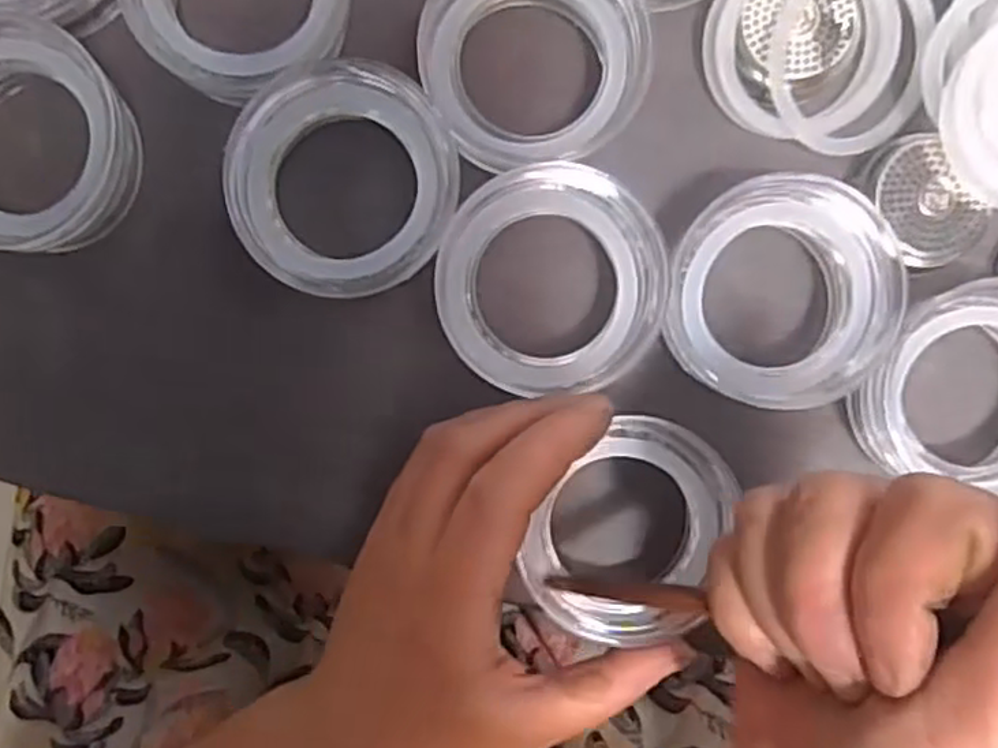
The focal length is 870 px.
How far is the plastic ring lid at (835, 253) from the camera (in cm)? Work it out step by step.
Endpoints: (669, 291), (908, 291)
Real span ≈ 7.6 cm
Span in pixels = 908 - 669 = 239 px
Distance = focal length × real span / span in pixels = 870 × 7.6 / 239 = 27.7 cm
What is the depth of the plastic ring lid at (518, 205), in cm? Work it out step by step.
Endpoints: (550, 162), (550, 393)
Real span ≈ 7.4 cm
Span in pixels = 393 - 162 = 231 px
Distance = focal length × real span / span in pixels = 870 × 7.4 / 231 = 27.9 cm
